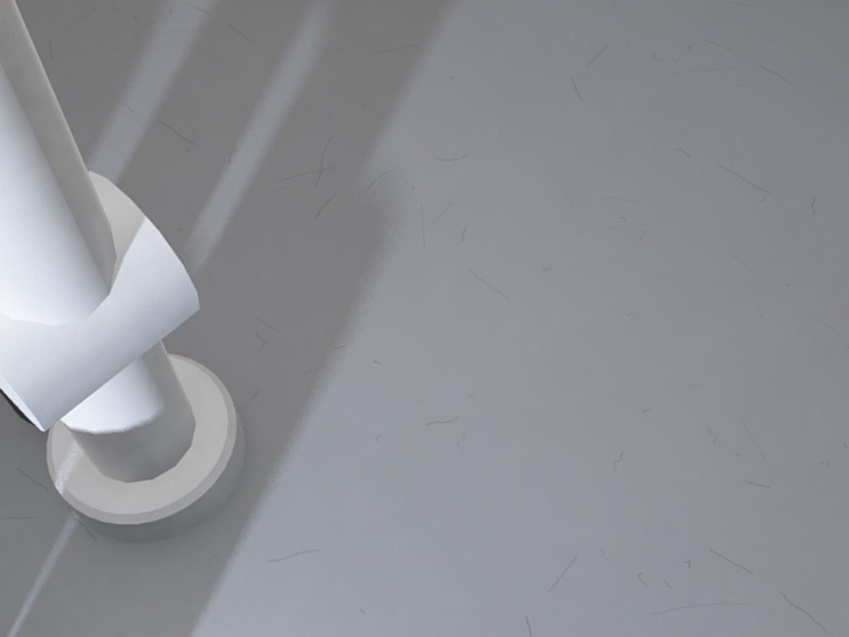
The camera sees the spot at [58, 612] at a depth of 55.5 centimeters.
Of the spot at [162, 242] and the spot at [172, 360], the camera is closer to the spot at [162, 242].
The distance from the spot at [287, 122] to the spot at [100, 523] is 31.1 centimeters.
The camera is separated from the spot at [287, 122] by 73.5 centimeters.
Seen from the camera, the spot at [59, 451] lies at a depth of 56.6 centimeters.
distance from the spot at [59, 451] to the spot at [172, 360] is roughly 7.7 centimeters
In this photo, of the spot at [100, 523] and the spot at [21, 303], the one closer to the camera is the spot at [21, 303].
